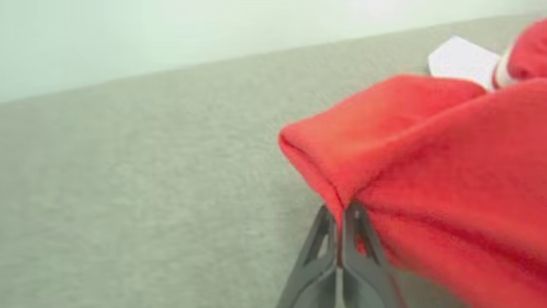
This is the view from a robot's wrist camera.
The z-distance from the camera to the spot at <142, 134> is 23 centimetres.
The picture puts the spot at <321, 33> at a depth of 49 centimetres.
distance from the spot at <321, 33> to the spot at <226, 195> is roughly 38 centimetres
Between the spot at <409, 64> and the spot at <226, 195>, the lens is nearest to the spot at <226, 195>.
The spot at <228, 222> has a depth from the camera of 16 centimetres.
